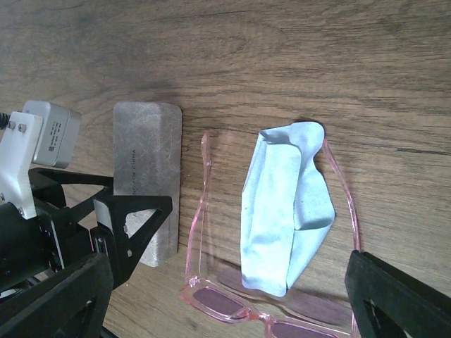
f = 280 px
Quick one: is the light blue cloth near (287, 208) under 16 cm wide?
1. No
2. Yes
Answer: 2.
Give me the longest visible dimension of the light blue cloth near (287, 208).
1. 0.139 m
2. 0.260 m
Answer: 1.
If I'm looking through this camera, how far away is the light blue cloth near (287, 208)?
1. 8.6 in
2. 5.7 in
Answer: 1.
